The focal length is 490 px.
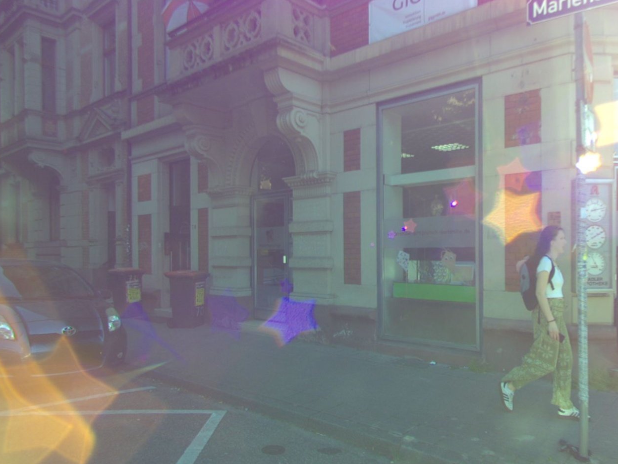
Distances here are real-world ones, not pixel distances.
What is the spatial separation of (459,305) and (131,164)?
29.4 ft

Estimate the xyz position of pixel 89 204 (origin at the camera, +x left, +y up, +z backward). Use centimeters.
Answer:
(596, 73, -1403)

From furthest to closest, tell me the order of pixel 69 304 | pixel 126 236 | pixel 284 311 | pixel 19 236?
pixel 19 236, pixel 126 236, pixel 284 311, pixel 69 304

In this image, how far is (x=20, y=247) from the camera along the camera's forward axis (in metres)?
17.9

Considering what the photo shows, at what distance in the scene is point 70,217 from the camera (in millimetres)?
14788

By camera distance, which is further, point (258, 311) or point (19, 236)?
point (19, 236)

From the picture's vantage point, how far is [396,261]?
7180 millimetres

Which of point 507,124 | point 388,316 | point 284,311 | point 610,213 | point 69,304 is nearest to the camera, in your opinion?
point 610,213

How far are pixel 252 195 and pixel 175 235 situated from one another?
2.86m

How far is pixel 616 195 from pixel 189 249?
26.9 feet

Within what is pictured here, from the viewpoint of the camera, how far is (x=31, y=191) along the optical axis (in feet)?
56.6

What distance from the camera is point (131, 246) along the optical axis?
12.1 meters

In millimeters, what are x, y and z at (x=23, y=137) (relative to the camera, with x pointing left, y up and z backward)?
(8127, 2605, -14881)

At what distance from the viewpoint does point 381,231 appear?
22.8 ft

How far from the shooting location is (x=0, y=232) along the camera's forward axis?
776 inches

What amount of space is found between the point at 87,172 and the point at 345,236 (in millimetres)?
9492

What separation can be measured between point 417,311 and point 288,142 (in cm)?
404

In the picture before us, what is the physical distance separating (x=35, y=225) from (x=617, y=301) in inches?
659

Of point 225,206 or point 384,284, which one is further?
point 225,206

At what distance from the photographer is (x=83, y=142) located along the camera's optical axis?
13.9 metres

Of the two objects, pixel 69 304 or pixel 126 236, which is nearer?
pixel 69 304

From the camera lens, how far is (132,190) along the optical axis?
12169 millimetres

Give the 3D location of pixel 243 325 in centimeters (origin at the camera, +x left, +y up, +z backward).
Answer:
(119, -167, -908)
